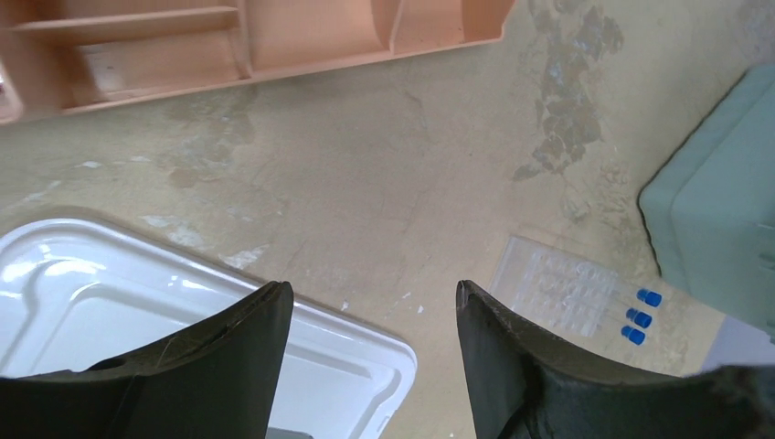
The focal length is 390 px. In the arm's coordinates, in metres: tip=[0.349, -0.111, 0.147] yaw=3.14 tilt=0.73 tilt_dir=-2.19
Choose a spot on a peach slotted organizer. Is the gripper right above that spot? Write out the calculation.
Peach slotted organizer: pixel (98, 54)
Spot straight below the gripper: (288, 215)
Gap right in the image ≈ -0.089 m
Gap up in the image ≈ 0.092 m
Image right, in the arm's axes = (cos(yaw), sin(yaw)) = (cos(3.14), sin(3.14)) = (-1.000, 0.002)
Image up, in the arm's axes = (-sin(yaw), cos(yaw)) = (-0.002, -1.000)
Move = gap right · image right + gap up · image up = -0.089 · (-1.000, 0.002) + 0.092 · (-0.002, -1.000) = (0.089, -0.092) m
Goal = tip + move = (0.349, -0.111) + (0.089, -0.092) = (0.438, -0.203) m
Distance to move = √(0.089² + (-0.092)²) = 0.128 m
Lined up (within 0.02 m)? 0.128 ≥ 0.02, so no
